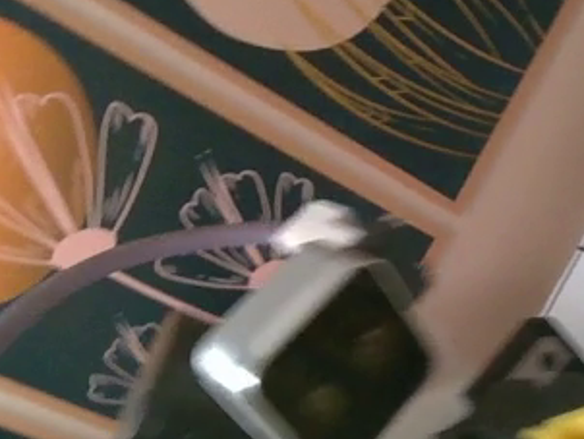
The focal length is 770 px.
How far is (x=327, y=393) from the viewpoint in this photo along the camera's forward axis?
171mm

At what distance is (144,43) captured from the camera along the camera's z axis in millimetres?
727

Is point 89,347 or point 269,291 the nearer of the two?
point 269,291

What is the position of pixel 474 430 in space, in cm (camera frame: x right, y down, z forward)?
(4.6, 5.3, 18.6)

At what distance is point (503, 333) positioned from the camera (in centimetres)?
80.8

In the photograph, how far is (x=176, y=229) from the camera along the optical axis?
74.8 cm

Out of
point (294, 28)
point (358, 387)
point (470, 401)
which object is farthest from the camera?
point (294, 28)

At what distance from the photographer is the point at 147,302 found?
29.64 inches

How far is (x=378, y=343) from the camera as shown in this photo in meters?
0.176

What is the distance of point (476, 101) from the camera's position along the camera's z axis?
78.4 cm

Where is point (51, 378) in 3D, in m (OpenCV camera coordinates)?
(-0.223, 0.150, 0.749)

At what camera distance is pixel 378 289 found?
0.567 feet

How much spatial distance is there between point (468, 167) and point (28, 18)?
0.429 metres

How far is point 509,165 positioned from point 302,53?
0.799 feet

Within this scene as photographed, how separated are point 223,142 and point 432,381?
1.899 feet

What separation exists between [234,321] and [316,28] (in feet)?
2.006

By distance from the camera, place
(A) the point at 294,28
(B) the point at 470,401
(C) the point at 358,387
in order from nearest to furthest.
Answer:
1. (C) the point at 358,387
2. (B) the point at 470,401
3. (A) the point at 294,28

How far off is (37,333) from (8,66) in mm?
238

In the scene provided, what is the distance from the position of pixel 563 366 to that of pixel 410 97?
1.933 ft

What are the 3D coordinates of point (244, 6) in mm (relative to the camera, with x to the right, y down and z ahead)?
(-41, -194, 738)

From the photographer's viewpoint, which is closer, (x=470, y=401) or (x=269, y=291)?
(x=269, y=291)

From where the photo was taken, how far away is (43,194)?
0.726 meters
